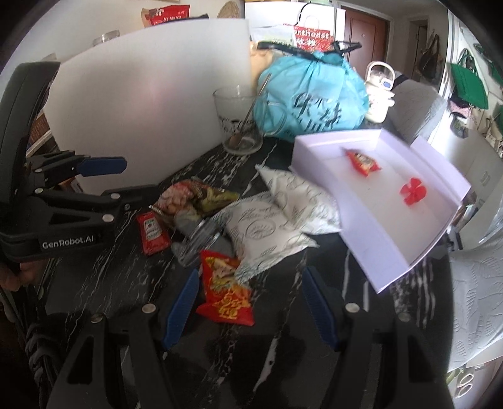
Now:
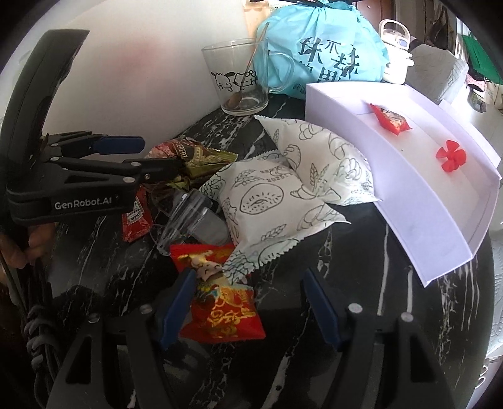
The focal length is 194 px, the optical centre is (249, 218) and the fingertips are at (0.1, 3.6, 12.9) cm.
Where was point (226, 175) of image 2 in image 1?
[233, 211]
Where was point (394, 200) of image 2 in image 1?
[354, 231]
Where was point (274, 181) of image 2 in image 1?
[269, 218]
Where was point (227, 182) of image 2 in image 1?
[234, 216]
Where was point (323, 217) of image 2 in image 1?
[300, 242]
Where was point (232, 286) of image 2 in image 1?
[240, 284]
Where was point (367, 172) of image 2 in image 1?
[333, 212]
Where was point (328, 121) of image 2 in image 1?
[309, 169]
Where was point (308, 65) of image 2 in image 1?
[298, 117]
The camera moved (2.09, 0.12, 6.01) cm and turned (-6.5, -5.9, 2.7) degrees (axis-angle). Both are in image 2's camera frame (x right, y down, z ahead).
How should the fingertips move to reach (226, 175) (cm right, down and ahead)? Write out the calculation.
In image 1: (233, 211)
Lens distortion: small
Corrected for the turn = (233, 211) rotated by (6.5, 5.9, -2.7) degrees = (252, 189)
Disparity in x = 252 - 226 = 26 px
Pixels from centre = 252 - 249 = 3 px
Depth = (focal length * move right - pixels from centre * move ahead) / disparity = (194 * 2.09 - 3 * 6.01) / 26 = (405.46 - 18.03) / 26 = 387.43 / 26 = 14.9 cm
Right of the camera = (x - centre x) * depth / focal length = (226 - 249) * 14.9 / 194 = -1.8 cm
Down from the camera = (y - centre y) * depth / focal length = (175 - 218) * 14.9 / 194 = -3.3 cm
From the fingertips = (right, down, depth) - fingertips = (-1.8, -3.3, 14.9) - (0.1, 3.6, 12.9) = (-1.9, -6.9, 2.0) cm
Between the fingers? no
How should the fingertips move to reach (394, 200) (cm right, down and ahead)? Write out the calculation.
In image 1: (354, 231)
Lens distortion: too large to triangulate
Depth ≈ 12.2 cm
Right of the camera ≈ 11.5 cm
Down from the camera ≈ -1.4 cm
From the fingertips = (right, down, depth) - fingertips = (11.5, -1.4, 12.2) - (0.1, 3.6, 12.9) = (11.4, -5.0, -0.7) cm
Between the fingers? no
